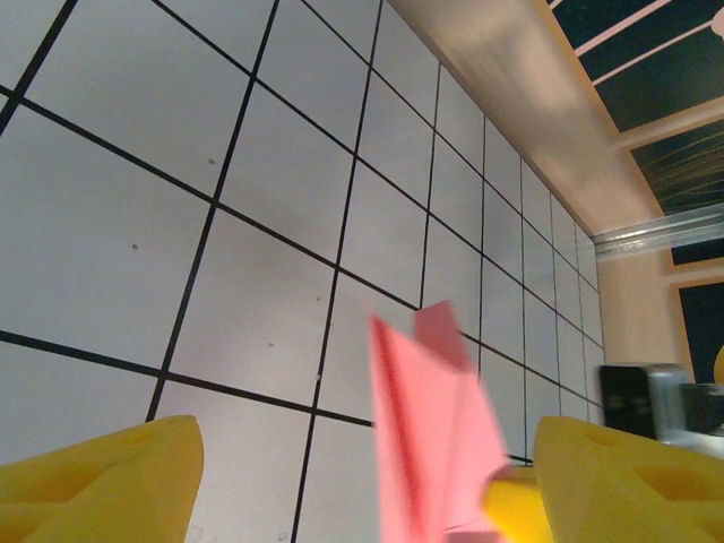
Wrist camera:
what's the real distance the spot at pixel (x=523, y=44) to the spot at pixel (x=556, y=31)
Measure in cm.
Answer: about 3.5 cm
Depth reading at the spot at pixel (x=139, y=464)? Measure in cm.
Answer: about 7.0 cm
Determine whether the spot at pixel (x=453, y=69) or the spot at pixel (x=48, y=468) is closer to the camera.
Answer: the spot at pixel (x=48, y=468)
